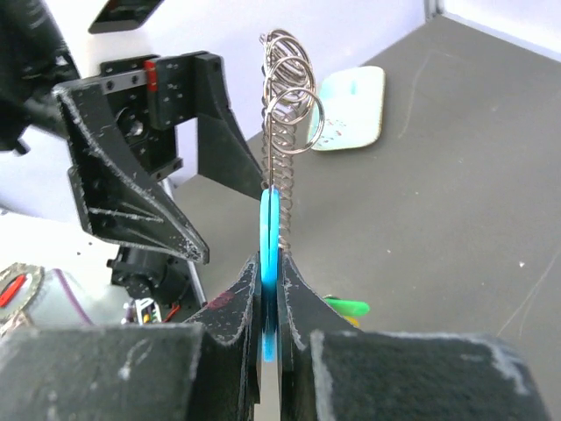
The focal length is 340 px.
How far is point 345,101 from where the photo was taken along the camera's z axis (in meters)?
0.69

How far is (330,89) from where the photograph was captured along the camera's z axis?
71.5 cm

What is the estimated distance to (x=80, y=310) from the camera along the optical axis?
0.66 m

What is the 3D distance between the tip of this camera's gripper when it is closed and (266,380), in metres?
0.06

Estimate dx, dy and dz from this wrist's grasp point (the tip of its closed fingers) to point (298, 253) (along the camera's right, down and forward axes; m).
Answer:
(0.033, 0.043, 0.402)

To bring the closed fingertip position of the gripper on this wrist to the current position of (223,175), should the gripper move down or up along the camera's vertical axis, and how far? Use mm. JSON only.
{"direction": "up", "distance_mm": 52}

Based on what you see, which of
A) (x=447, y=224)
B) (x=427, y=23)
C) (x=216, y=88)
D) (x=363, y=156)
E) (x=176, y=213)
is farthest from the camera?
(x=427, y=23)

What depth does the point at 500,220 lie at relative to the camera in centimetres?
45.7

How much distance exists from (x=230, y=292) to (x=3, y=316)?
88.1 centimetres

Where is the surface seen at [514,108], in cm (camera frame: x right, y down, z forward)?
(37.5, -16.8, 54.3)

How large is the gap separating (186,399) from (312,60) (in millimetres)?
805

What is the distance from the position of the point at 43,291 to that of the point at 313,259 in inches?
23.89

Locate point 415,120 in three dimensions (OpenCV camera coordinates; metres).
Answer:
(0.239, -0.165, 0.607)

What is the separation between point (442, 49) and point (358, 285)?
1.705 feet

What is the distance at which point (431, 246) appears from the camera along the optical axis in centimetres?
47.5

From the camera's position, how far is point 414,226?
19.68 inches

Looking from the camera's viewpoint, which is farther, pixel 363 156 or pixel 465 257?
pixel 363 156

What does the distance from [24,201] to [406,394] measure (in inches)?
34.25

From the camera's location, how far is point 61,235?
1.514 feet

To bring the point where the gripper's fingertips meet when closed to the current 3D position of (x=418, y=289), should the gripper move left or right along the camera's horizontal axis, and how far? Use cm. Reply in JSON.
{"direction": "right", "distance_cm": 18.6}

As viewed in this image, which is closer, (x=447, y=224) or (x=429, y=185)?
(x=447, y=224)

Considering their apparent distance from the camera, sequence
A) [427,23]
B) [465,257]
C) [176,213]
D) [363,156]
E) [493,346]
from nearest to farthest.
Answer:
[493,346]
[176,213]
[465,257]
[363,156]
[427,23]

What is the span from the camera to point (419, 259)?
1.547 feet

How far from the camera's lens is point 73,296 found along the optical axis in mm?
692

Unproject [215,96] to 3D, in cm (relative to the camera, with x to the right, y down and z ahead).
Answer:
(-5.0, -9.0, 26.4)

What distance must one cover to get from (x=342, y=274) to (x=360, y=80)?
0.42 metres

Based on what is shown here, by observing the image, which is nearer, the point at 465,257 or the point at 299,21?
the point at 465,257
